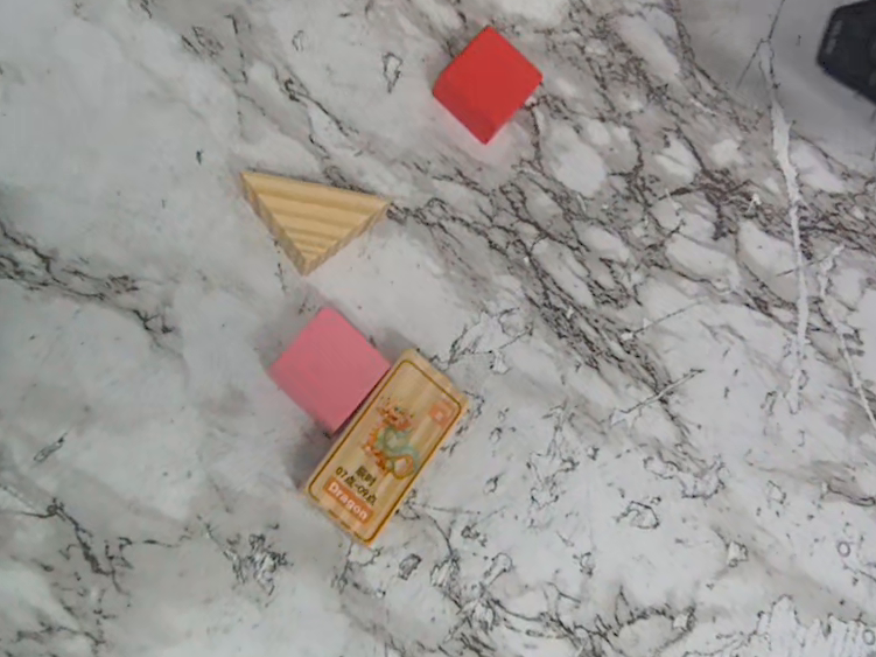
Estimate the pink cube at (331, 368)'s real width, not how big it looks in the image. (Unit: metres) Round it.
0.03
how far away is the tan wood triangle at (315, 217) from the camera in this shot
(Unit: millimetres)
277
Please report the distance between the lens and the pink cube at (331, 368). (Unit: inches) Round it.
10
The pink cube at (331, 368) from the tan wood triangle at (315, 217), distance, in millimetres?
51
